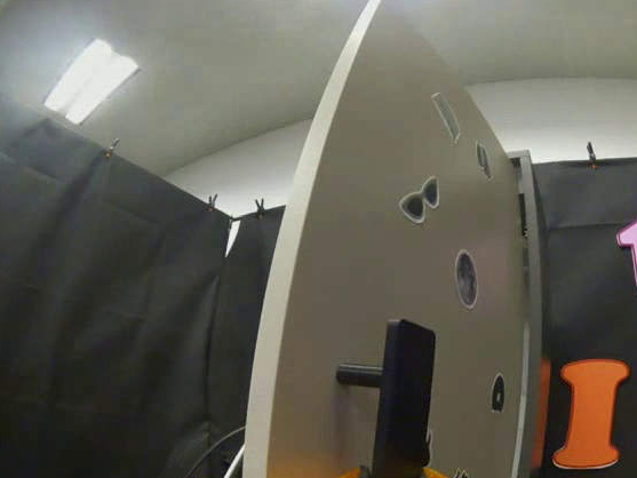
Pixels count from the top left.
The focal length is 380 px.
Prompt: Check if the dark handle near (403,397) is closer to camera than the door near (363,317).
A: No
B: Yes
Response: B: Yes

Prompt: Now find how far the dark handle near (403,397) is from the door near (363,317).
A: 29 millimetres
B: 88 millimetres
C: 151 millimetres
D: 51 millimetres
Response: D: 51 millimetres

Prompt: what is distance of pixel (106,471) to the camera
A: 839 millimetres
B: 1299 millimetres
Response: A: 839 millimetres

